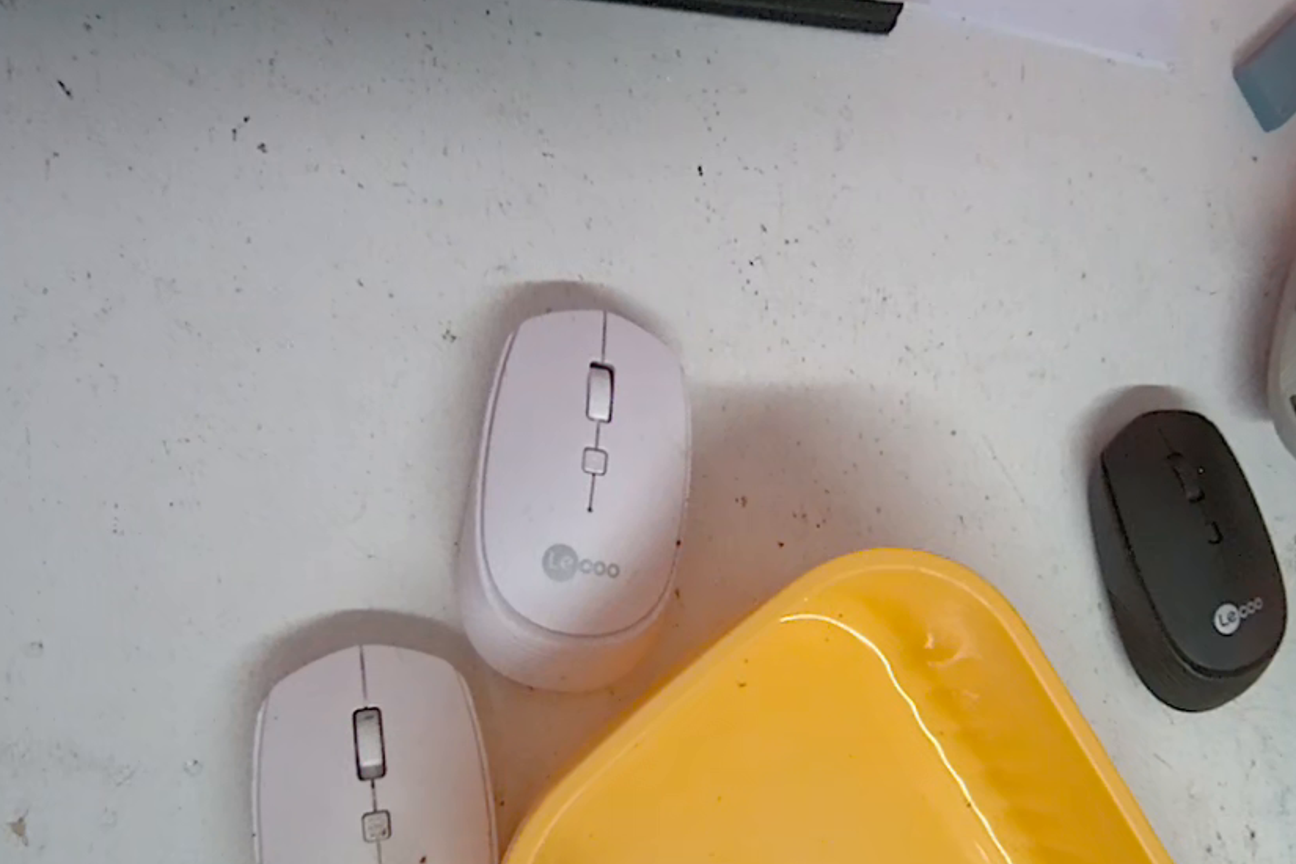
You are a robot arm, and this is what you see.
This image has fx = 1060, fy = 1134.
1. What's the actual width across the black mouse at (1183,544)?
6.0 centimetres
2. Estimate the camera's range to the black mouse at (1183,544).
35.4 centimetres
